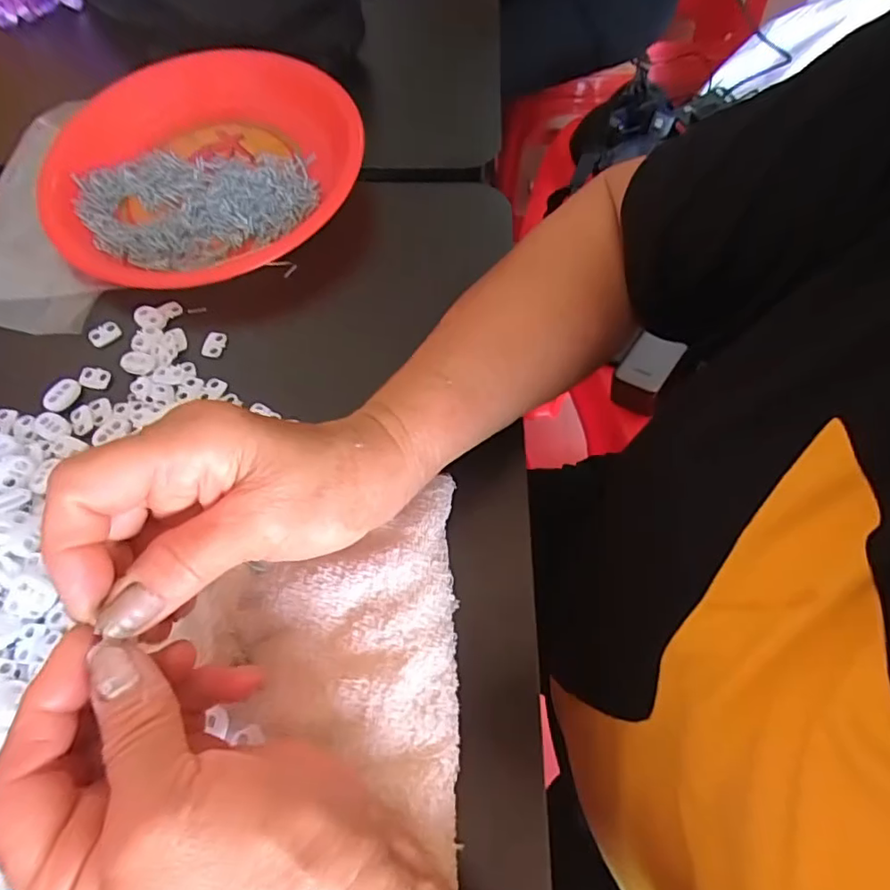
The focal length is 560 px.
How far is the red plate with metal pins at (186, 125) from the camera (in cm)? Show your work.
Endpoints: (41, 168), (360, 168)
True size ≈ 23.3 cm
Apparent size = 360 - 41 = 319 px
Depth = focal length * true size / apparent size = 560 * 23.3 / 319 = 40.9 cm
